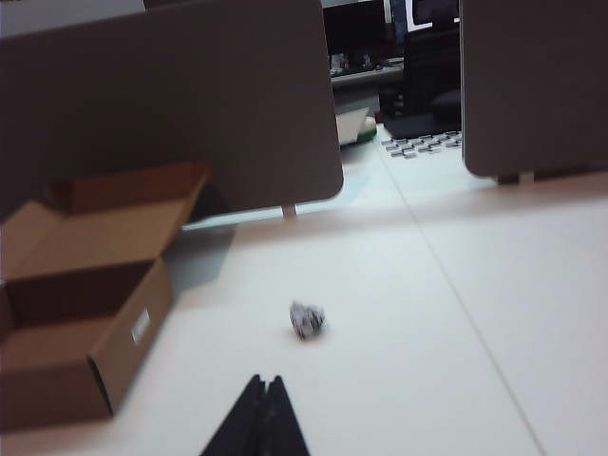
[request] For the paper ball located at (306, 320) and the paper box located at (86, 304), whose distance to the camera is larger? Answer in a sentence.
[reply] Comparing the paper box located at (86, 304) and the paper ball located at (306, 320), the more distant object is the paper box.
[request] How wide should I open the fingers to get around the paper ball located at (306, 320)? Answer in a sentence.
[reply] A grasp on the paper ball located at (306, 320) requires a jaw opening of about 3.6 centimeters.
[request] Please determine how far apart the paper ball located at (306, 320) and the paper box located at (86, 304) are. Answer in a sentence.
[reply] The paper ball located at (306, 320) and the paper box located at (86, 304) sit about 29.6 centimeters from each other.
